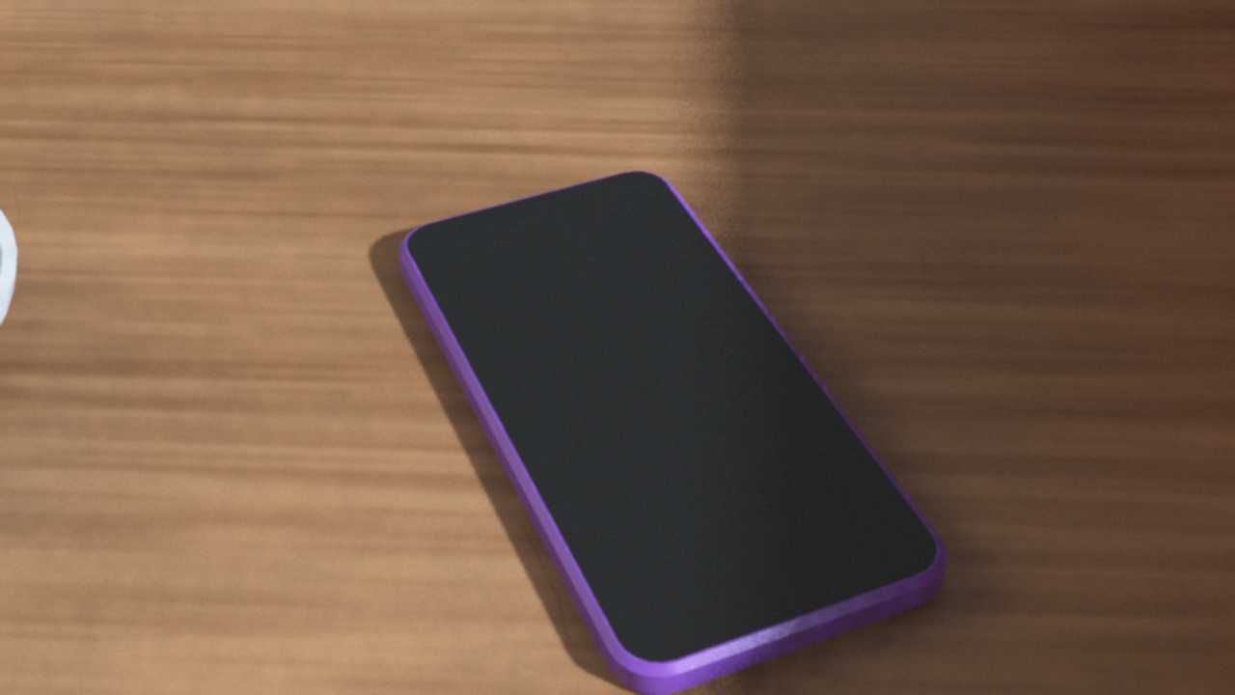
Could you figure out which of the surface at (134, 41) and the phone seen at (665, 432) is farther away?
The surface at (134, 41)
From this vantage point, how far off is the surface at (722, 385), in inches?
~13.9 inches
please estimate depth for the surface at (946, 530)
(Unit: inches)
~13.2 inches
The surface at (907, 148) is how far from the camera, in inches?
~16.9 inches
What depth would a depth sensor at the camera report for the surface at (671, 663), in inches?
~11.8 inches
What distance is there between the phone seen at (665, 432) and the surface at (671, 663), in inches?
~2.3 inches
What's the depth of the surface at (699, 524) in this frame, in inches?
~12.8 inches
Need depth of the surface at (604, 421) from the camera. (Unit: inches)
~13.6 inches
